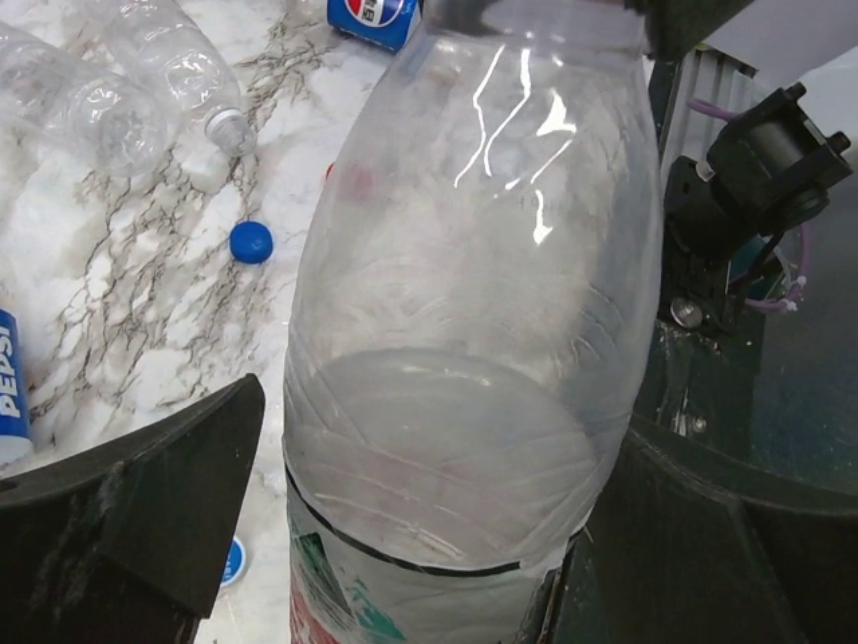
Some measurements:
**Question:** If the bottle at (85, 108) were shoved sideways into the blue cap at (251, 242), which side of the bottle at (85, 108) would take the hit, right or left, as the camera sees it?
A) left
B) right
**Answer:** B)

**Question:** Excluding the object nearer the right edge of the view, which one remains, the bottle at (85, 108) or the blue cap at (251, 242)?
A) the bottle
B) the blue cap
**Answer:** A)

